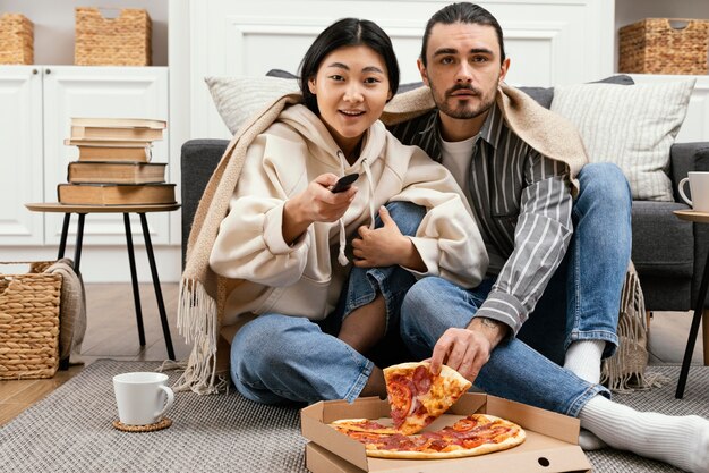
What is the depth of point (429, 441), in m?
1.240
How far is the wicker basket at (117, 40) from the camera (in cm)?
379.7
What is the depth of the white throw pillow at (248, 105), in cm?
233.7
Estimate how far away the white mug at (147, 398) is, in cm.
150.8
